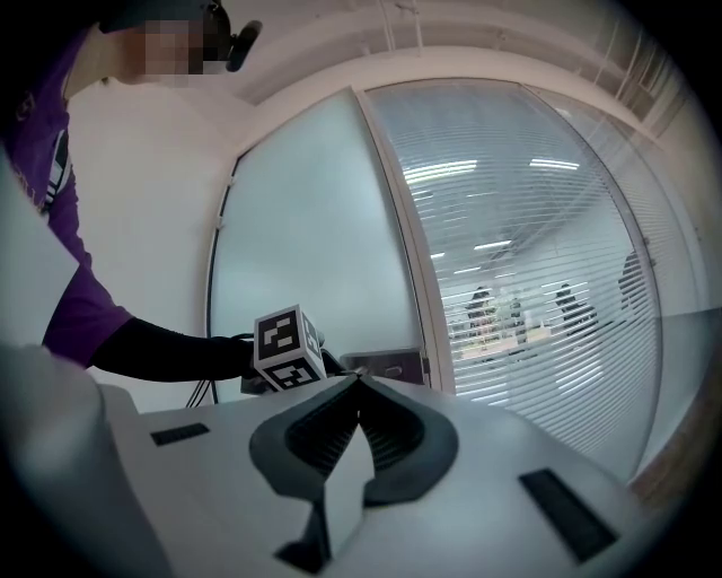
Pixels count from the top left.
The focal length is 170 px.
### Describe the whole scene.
A fisheye view shows a black gripper in front of a frosted panel and a glass wall with horizontal blinds. On the left, a person in a purple top and a dark cap reaches an arm forward, near a cube with black-and-white marker patterns. Lights and some dark shapes can be seen through the blinds.

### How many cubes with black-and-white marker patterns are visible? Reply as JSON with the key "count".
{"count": 1}

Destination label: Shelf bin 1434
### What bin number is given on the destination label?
The destination label gives bin number 1434.

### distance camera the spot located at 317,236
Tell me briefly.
About 54.9 cm.

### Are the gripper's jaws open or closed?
The gripper's jaws look closed, with their tips meeting.

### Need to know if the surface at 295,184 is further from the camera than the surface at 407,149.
Yes

